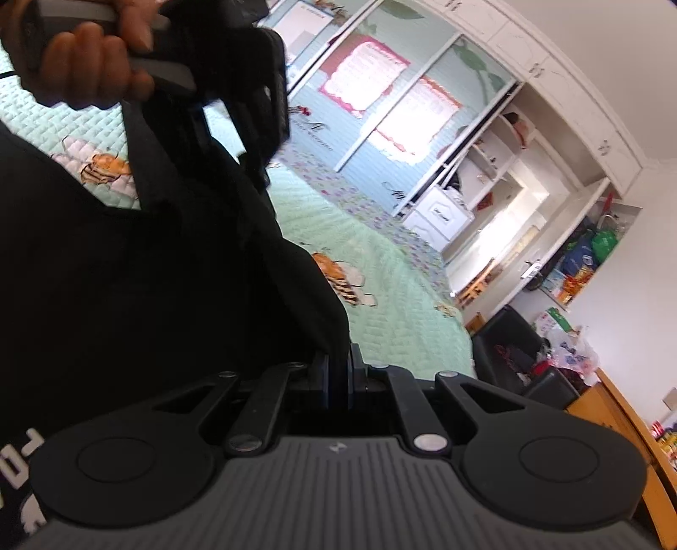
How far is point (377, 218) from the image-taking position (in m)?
1.18

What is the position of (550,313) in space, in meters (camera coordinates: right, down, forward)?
(1.341, 0.246, 1.682)

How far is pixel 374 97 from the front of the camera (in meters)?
2.13

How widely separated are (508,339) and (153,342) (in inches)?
63.20

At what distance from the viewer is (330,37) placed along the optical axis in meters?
2.02

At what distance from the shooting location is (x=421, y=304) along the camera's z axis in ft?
2.04

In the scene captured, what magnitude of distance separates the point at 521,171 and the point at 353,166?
2.74m

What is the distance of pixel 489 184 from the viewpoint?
2549mm

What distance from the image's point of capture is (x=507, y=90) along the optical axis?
6.232 feet

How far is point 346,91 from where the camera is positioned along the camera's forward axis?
214.6 centimetres

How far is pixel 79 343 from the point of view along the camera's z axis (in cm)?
12.9

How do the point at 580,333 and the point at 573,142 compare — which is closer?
the point at 580,333

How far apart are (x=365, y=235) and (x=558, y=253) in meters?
2.22

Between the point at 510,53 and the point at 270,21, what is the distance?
6.608 feet

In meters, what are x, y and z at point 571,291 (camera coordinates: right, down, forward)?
(1.753, 0.127, 1.934)

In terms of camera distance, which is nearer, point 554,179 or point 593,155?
point 593,155

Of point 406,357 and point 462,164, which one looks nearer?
point 406,357

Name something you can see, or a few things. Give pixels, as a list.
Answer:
- bedspread (381, 275)
